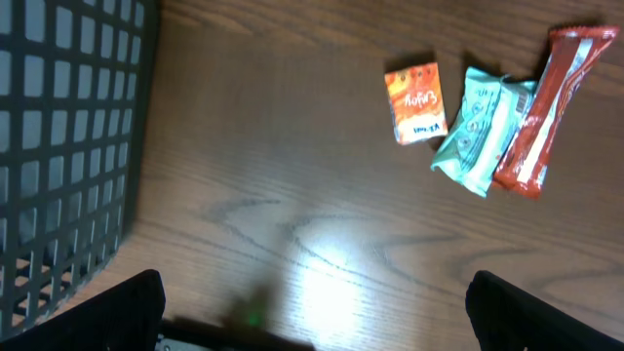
> If the long red packet located at [579, 43] should be pushed away from the package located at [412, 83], do the fingers go on its left or right side in the camera image?
Left.
> Scanning the photo from the right edge inward, does the long red packet located at [579, 43] show up later than the package?
No.
